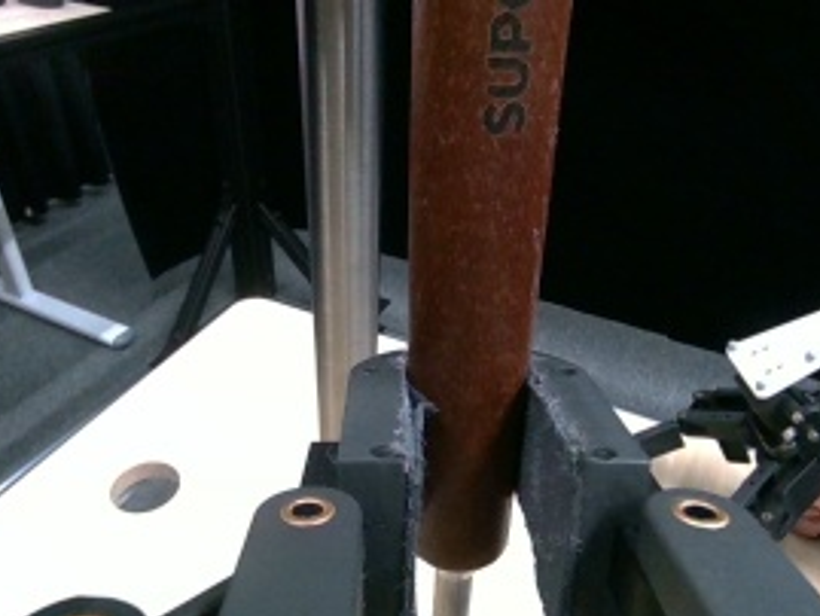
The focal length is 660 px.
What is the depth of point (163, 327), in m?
1.73
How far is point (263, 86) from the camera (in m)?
1.66
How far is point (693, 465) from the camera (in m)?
0.54
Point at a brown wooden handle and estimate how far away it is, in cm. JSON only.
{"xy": [489, 44], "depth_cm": 7.5}
